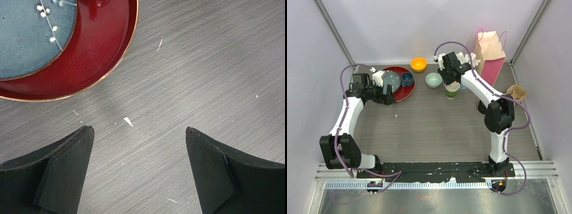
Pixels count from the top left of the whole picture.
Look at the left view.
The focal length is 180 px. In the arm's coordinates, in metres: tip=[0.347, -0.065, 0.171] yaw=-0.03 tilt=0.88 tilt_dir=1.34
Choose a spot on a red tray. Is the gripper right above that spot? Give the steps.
Red tray: at (102, 58)
Where the gripper would land: (119, 117)
Offset right in the image ~ -0.027 m
Offset up in the image ~ 0.097 m
Image right, in the arm's axes = (cos(yaw), sin(yaw)) = (cos(-0.03), sin(-0.03)) = (1.000, -0.030)
Image up, in the arm's axes = (-sin(yaw), cos(yaw)) = (0.030, 1.000)
Move = offset right * image right + offset up * image up = -0.027 * (1.000, -0.030) + 0.097 * (0.030, 1.000) = (-0.024, 0.098) m
New position = tip + move = (0.347, -0.065) + (-0.024, 0.098) = (0.323, 0.033) m
Distance to move = sqrt((-0.024)**2 + 0.098**2) = 0.101 m
Lined up (within 0.02 m)? 0.101 >= 0.02, so no
